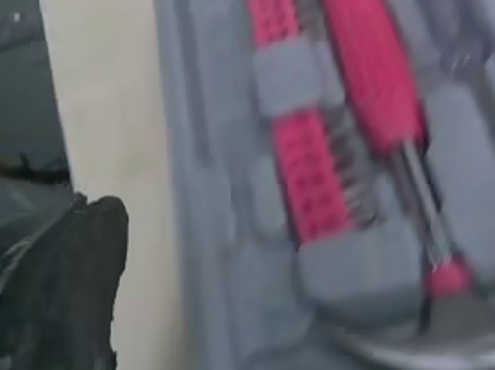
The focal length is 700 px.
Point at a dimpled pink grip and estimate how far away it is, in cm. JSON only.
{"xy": [370, 49], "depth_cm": 23.5}
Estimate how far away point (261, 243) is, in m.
0.221
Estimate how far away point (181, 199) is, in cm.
22.8
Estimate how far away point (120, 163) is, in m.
0.264
